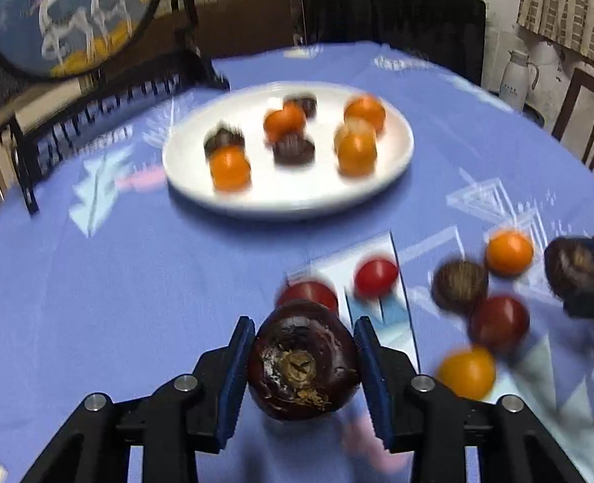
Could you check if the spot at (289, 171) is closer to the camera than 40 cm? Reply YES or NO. YES.
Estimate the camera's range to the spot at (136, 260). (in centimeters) About 23.7 cm.
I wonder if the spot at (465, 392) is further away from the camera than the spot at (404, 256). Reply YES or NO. NO.
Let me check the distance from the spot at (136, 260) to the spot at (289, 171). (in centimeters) About 16.3 cm.
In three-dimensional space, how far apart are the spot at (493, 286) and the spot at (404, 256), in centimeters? About 7.5 cm.
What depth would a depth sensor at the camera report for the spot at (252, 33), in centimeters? About 101.3 cm.
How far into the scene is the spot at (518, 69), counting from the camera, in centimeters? About 95.2 cm.
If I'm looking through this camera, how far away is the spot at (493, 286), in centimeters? About 19.6 cm.
